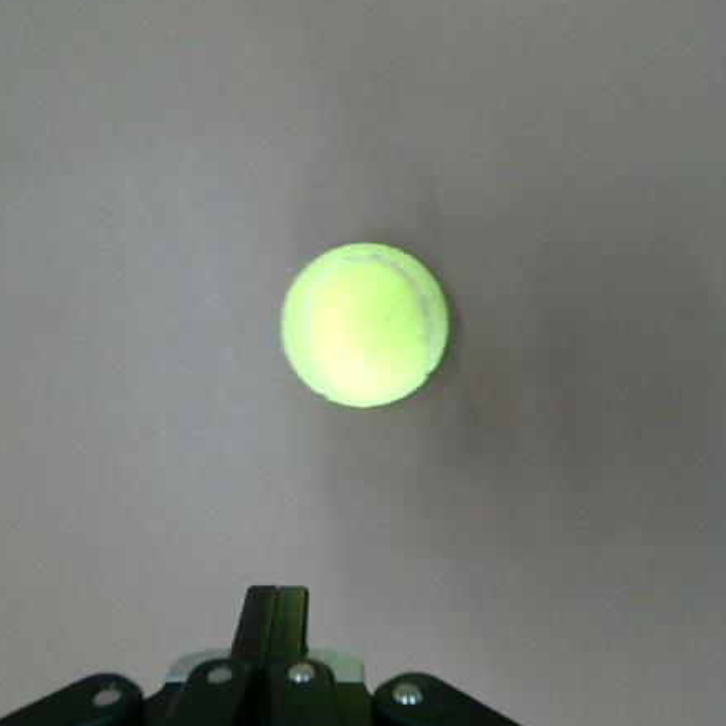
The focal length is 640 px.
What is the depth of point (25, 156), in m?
0.284
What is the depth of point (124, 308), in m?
0.289
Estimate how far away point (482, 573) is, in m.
0.288
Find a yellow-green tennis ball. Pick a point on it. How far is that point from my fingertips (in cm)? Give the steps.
Where the fingertips would meet: pixel (275, 623), depth ≈ 16.4 cm
Yellow-green tennis ball: pixel (364, 315), depth ≈ 23.4 cm
Ahead = object depth - fingertip depth = 23.4 - 16.4 = 7.0 cm
Right of the fingertips ≈ 2.8 cm
Down from the fingertips ≈ -8.6 cm
Distance = √(ahead² + right² + down²) = √(7.0² + 2.8² + (-8.6)²) = 11.4 cm
